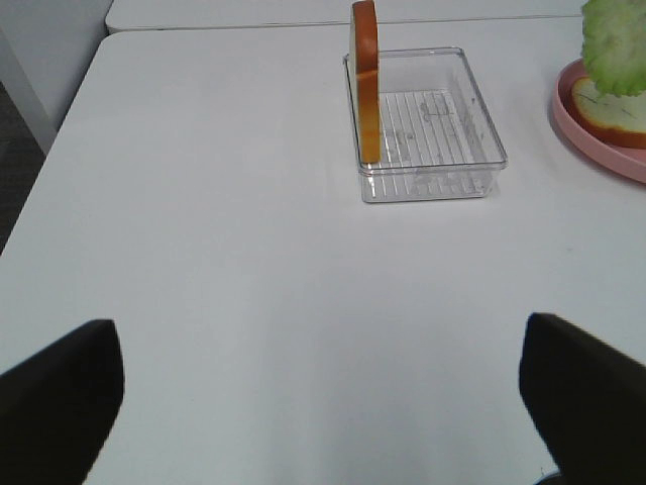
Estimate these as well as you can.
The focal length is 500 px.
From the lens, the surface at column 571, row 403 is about 9.9 cm away.
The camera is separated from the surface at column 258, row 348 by 38.4 cm.
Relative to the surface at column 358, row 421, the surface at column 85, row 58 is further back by 32.0 cm.
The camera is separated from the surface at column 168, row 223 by 46.7 cm.
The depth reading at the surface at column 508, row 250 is 44.1 cm.
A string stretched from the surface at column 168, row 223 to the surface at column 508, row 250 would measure 31.0 cm.
